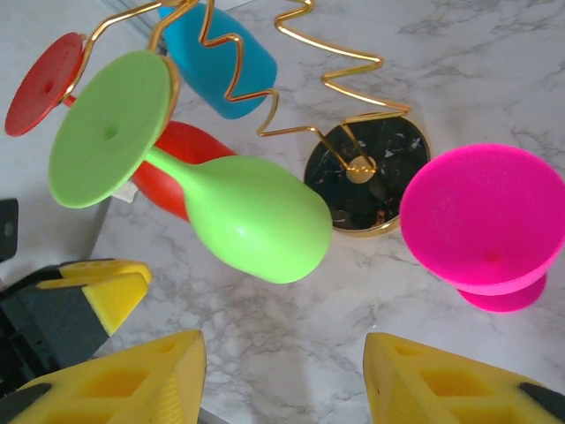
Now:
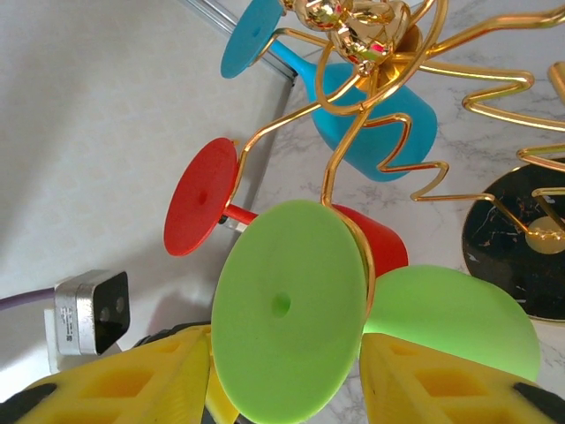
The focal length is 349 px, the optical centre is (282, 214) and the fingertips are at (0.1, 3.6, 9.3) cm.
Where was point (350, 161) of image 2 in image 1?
[202, 94]
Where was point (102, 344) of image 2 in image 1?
out of view
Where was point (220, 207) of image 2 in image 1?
[62, 91]
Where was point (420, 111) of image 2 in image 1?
[258, 51]
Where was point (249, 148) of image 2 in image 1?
[96, 37]
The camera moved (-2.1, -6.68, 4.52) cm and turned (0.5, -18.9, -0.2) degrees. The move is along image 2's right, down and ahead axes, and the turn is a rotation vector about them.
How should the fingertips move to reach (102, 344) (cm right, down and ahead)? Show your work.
In image 1: out of view, so can't triangulate
Estimated depth ≈ 20.0 cm
Right of the camera = (x - centre x) * depth / focal length = (102 - 282) * 20.0 / 349 = -10.3 cm
Down from the camera = (y - centre y) * depth / focal length = (344 - 214) * 20.0 / 349 = 7.4 cm
Offset = (right, down, depth) - fingertips = (-10.3, 7.4, 20.0) - (0.1, 3.6, 9.3) = (-10.4, 3.8, 10.7) cm
Between the fingers? no
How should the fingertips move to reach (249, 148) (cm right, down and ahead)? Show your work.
In image 1: (96, 37)
Lens distortion: small
With the camera's turn undone = (96, 37) rotated by (-0.5, 18.9, 0.2) degrees = (227, 59)
Parallax in y = 59 - 148 = -89 px
Pixels from centre = 59 - 214 = -155 px
Depth = (focal length * move down - pixels from centre * move ahead) / parallax = (349 * (-6.68) - (-155) * 4.52) / (-89) = (-2331.32 - (-700.6)) / (-89) = -1630.72 / (-89) = 18.3 cm
Right of the camera = (x - centre x) * depth / focal length = (249 - 282) * 18.3 / 349 = -1.7 cm
Down from the camera = (y - centre y) * depth / focal length = (148 - 214) * 18.3 / 349 = -3.5 cm
Offset = (right, down, depth) - fingertips = (-1.7, -3.5, 18.3) - (0.1, 3.6, 9.3) = (-1.8, -7.1, 9.0) cm
Between the fingers? no
